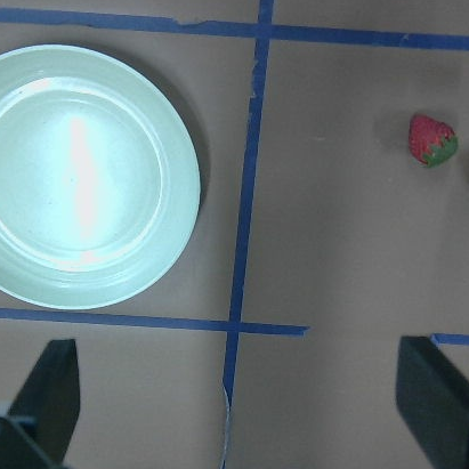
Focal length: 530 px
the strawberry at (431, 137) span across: 1.5 inches
